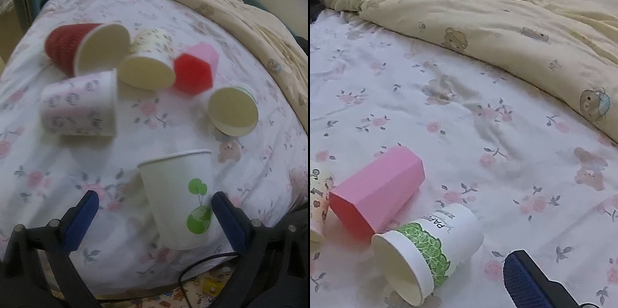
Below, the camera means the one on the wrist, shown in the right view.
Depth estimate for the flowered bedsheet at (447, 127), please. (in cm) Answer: It's 40.3 centimeters away.
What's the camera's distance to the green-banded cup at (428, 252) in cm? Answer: 20.3 centimeters from the camera.
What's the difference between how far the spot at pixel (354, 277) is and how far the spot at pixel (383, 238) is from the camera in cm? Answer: 3.5 centimeters, approximately.
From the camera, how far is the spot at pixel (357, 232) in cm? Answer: I'd say 26.0 centimeters.
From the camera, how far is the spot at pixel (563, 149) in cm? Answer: Roughly 36.2 centimeters.
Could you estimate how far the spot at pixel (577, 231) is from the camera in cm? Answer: Maybe 28.2 centimeters.
